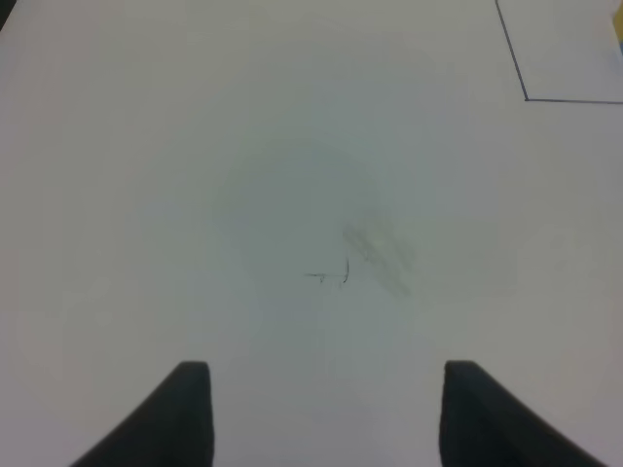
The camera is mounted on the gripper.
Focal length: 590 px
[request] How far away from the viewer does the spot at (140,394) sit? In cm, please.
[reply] 36.0
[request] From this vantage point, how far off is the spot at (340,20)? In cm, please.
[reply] 57.8
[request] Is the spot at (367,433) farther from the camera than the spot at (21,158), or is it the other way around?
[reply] spot at (21,158)
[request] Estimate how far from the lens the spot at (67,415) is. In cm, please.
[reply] 35.0
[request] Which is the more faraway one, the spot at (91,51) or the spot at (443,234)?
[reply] spot at (91,51)
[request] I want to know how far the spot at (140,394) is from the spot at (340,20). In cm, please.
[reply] 39.5
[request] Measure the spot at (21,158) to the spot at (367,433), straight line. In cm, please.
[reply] 33.1
